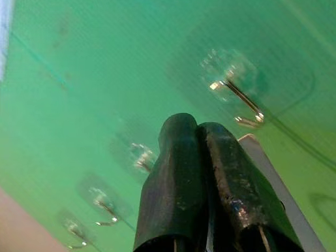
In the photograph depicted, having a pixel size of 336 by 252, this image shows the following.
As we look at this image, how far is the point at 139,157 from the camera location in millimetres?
197

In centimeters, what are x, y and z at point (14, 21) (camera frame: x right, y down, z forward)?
(-10.7, -7.3, 18.5)

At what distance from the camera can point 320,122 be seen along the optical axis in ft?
0.401

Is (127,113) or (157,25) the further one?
(127,113)

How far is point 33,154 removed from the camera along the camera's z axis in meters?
0.282

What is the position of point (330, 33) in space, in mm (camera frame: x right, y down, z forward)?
(64, -36, 100)

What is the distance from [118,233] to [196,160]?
24.1 cm

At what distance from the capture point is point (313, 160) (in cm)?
13.4

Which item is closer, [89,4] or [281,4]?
[281,4]

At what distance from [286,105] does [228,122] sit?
1.25 inches

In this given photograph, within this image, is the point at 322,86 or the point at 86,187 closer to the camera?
the point at 322,86

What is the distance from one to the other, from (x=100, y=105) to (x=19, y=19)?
80 mm

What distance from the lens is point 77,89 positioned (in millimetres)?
190

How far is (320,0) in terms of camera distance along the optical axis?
9.6 centimetres

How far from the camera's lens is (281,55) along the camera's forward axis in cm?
11.4

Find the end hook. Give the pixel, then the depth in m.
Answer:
(243,98), 0.134 m

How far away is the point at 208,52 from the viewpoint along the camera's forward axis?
0.129 m

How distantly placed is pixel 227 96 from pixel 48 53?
130 mm
